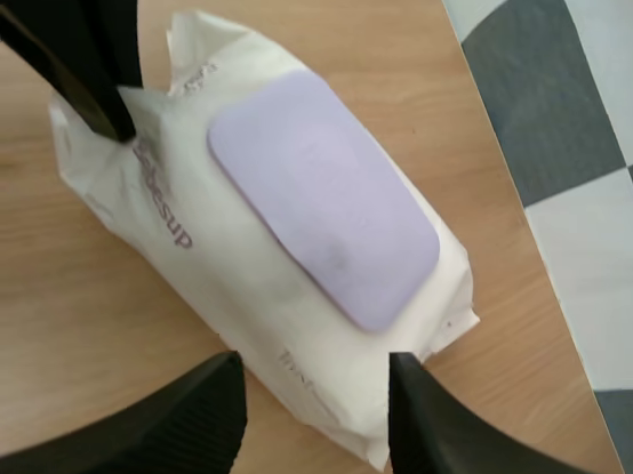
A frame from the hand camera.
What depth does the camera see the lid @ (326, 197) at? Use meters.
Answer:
From the lens, the lid @ (326, 197) is about 0.191 meters away.
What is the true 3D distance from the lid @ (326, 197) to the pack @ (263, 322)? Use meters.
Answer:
Measured point to point, the lid @ (326, 197) and the pack @ (263, 322) are 0.059 meters apart.
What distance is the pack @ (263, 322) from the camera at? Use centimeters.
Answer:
The z-distance from the camera to the pack @ (263, 322) is 18.1 centimeters.
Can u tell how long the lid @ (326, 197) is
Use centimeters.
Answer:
A ruler laid along the lid @ (326, 197) would read about 11.2 centimeters.
